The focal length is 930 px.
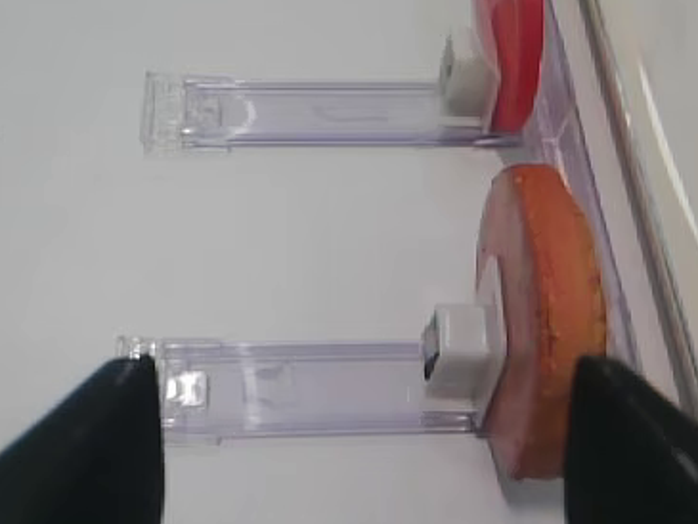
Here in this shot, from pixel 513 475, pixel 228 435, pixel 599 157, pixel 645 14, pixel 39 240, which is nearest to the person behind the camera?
pixel 513 475

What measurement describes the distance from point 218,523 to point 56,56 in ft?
0.719

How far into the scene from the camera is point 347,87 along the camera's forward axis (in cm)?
41.1

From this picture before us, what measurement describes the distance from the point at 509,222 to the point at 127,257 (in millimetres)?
156

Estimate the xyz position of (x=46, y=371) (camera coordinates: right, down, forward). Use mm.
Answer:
(-106, 38, 337)

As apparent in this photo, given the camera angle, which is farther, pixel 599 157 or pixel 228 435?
pixel 599 157

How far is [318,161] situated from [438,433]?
0.124m

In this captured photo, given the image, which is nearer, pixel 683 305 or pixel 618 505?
pixel 618 505

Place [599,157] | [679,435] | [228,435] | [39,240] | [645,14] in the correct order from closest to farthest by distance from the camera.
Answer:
[679,435], [228,435], [39,240], [599,157], [645,14]

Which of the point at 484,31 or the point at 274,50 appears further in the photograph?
the point at 274,50

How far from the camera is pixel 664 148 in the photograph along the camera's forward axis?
402 millimetres

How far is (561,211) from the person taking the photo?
0.264 meters

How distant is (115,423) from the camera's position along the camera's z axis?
10.0cm

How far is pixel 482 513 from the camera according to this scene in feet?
1.048

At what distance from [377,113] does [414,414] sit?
137 mm

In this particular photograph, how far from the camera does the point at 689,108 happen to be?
16.32 inches

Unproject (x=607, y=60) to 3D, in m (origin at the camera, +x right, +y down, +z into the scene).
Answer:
(0.117, -0.091, 0.417)

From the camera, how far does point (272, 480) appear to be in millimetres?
321

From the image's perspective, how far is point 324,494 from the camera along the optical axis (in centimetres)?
32.0

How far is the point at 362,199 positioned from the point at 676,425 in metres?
0.287

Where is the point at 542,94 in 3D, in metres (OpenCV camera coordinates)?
(0.086, -0.074, 0.412)

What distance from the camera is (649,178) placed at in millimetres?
385

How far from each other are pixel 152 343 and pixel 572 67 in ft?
0.733
